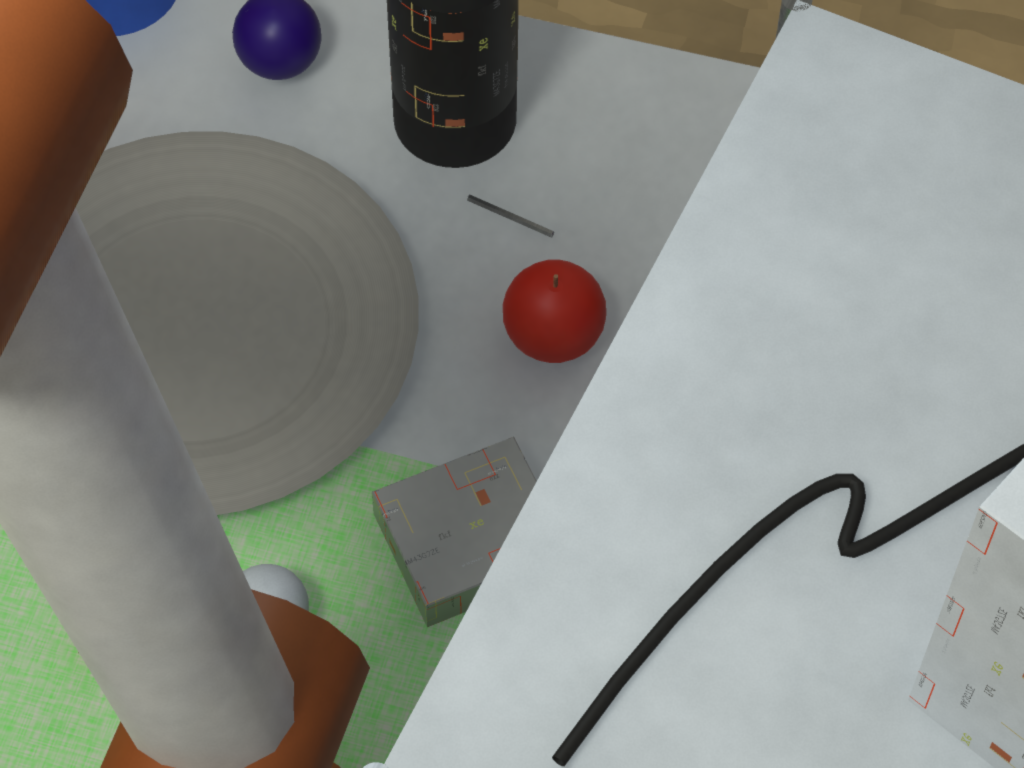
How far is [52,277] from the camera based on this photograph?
2.621 ft

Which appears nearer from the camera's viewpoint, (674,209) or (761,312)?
(761,312)

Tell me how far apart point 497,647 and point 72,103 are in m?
0.342

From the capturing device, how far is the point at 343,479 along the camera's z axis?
4.665ft

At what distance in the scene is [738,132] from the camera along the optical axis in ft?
3.759

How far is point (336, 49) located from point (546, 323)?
0.268 metres

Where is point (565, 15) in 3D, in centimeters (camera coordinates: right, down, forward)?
(5.3, -36.4, 248.3)

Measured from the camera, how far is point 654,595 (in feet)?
3.377

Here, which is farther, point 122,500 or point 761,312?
point 761,312

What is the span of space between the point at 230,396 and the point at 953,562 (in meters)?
0.536

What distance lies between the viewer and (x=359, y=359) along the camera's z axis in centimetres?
144.8

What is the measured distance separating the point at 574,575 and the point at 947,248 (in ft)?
0.762

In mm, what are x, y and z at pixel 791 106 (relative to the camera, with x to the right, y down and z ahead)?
(128, -127, 1153)

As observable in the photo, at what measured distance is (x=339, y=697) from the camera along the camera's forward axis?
1126mm

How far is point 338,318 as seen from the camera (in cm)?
146.7

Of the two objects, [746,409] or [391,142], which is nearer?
[746,409]

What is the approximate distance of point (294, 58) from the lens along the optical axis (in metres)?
1.528
